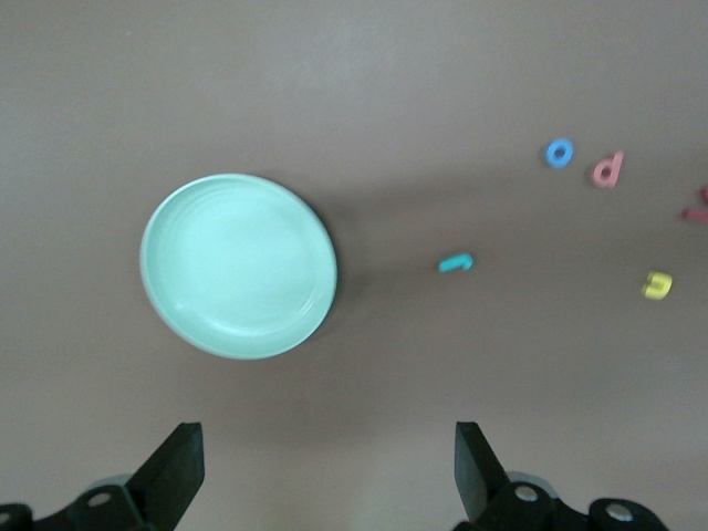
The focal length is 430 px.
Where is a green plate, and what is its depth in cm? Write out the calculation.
Position in the image: (239, 262)
Opposite edges: (141, 266), (335, 266)
Apparent size = 335 − 141 = 194 px
Actual size ≈ 19.7 cm
Depth = focal length × actual size ÷ apparent size = 430 × 19.7 ÷ 194 = 43.7 cm
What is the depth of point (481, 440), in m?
0.133
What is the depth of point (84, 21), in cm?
38.4
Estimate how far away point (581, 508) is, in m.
0.558
